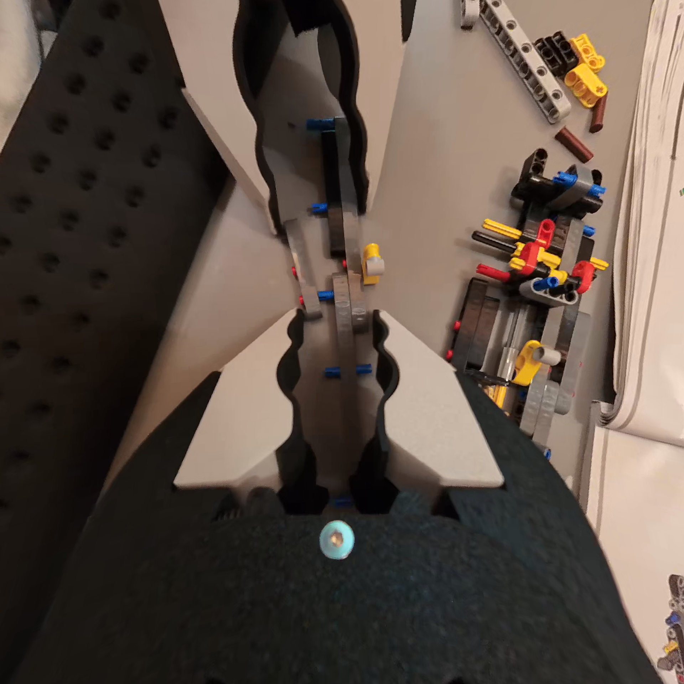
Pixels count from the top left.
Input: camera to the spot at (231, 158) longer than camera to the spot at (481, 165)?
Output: No.
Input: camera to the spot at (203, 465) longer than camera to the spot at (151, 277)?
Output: No.
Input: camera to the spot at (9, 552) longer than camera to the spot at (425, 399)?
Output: Yes.
